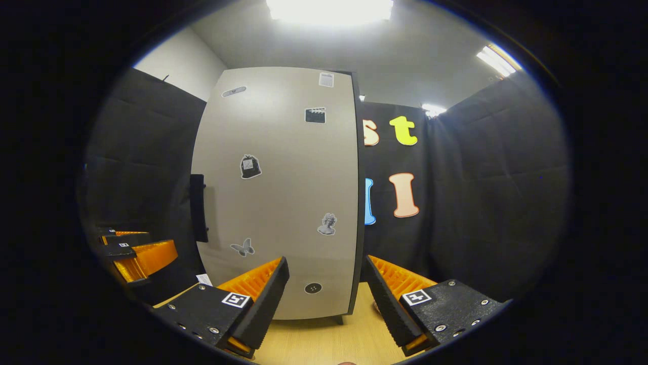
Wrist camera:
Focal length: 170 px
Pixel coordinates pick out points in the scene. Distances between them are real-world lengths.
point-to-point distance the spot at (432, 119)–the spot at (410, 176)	59.4cm
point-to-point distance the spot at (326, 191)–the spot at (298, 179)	6.0cm
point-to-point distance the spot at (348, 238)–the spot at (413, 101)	155.9cm
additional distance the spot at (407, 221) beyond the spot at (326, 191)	52.8cm
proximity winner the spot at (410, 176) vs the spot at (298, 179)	the spot at (298, 179)
